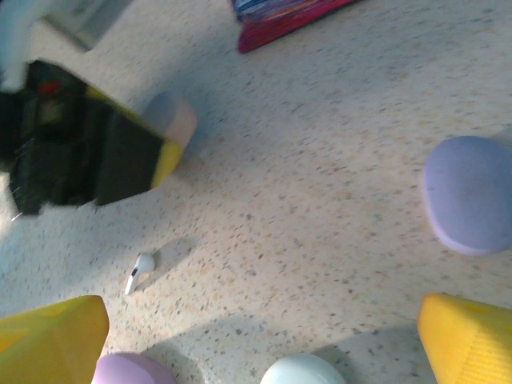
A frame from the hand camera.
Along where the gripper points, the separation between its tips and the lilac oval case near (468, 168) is 7.3 centimeters.
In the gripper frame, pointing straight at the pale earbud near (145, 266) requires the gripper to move down.
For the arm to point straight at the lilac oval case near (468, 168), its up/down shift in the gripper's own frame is 1.7 centimeters up.
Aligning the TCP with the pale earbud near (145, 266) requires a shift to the left.
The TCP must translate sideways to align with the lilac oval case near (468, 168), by 10.1 centimeters right.
